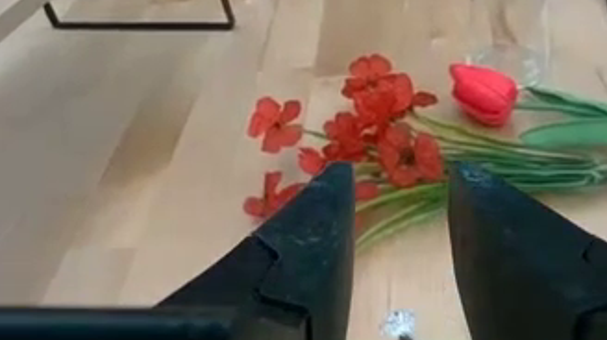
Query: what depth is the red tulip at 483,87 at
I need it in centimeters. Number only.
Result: 38.9
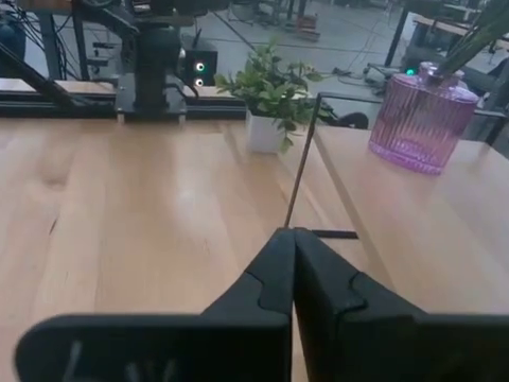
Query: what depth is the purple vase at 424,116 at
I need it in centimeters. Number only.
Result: 27.8
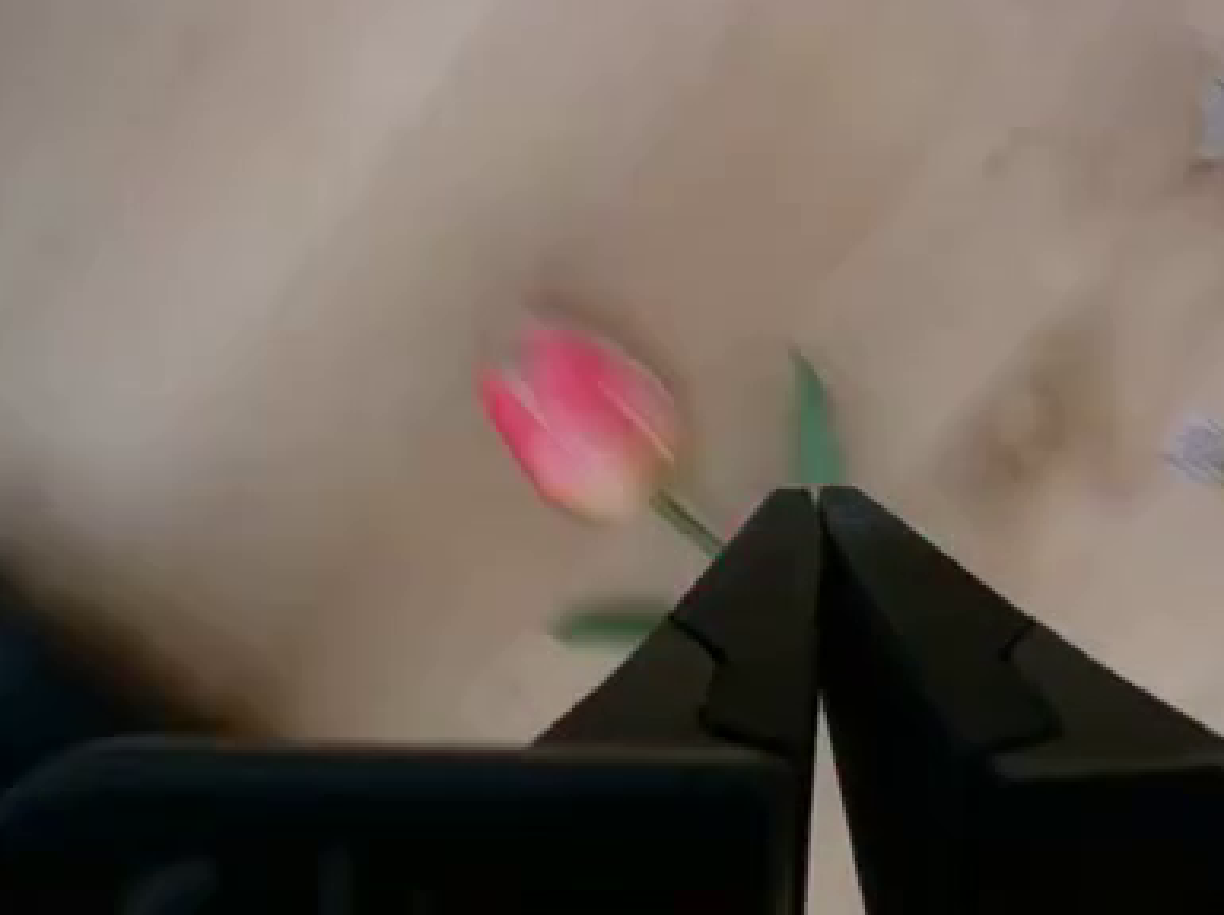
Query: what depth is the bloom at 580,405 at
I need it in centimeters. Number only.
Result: 21.3
